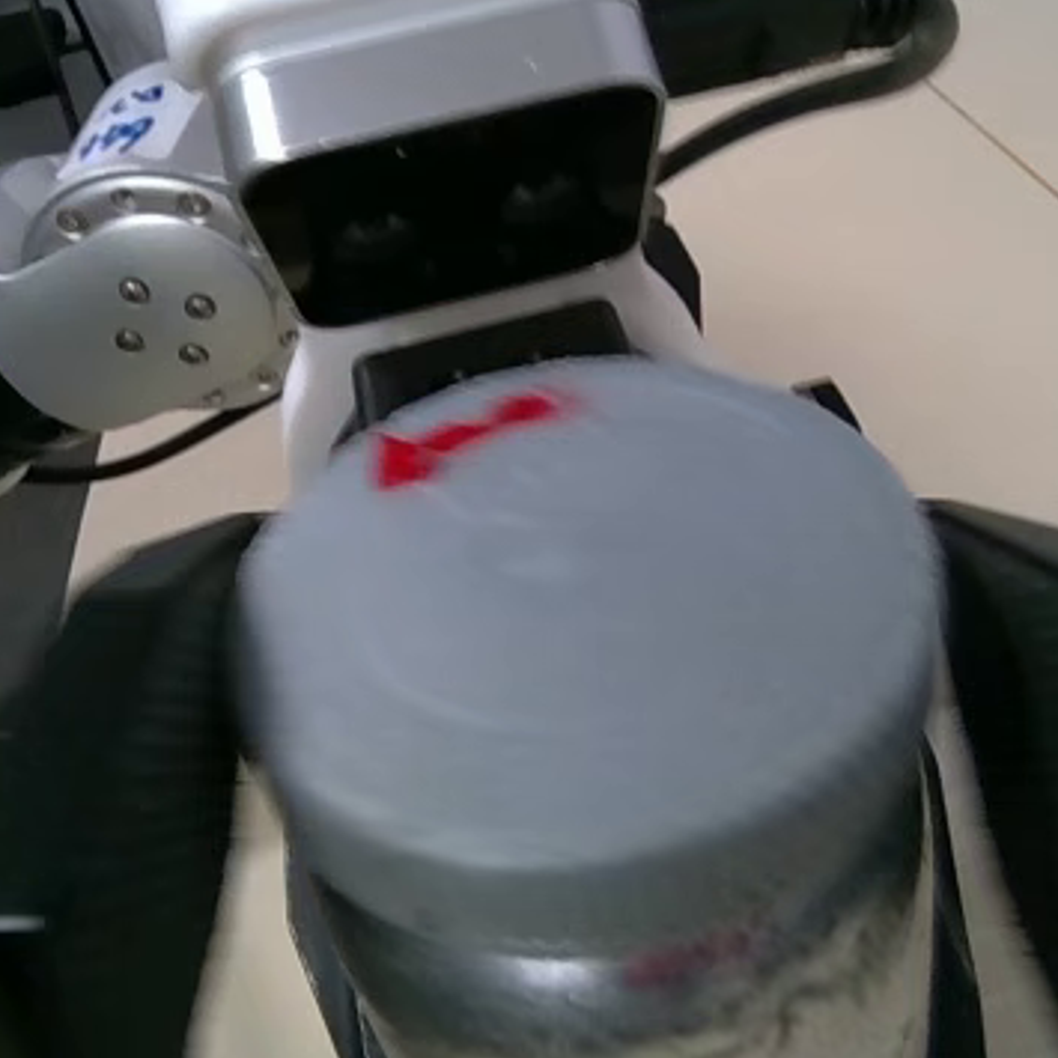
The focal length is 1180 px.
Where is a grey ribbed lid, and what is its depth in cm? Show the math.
Position in the image: (591, 683)
Endpoints: (244, 662), (932, 644)
Size in the image = √((932 - 244)² + (662 - 644)²) = 688 px
Actual size ≈ 4.6 cm
Depth = focal length × actual size / size in the image = 1180 × 4.6 / 688 = 7.9 cm
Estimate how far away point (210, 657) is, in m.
0.081
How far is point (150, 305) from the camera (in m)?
0.210
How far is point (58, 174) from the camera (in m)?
0.215
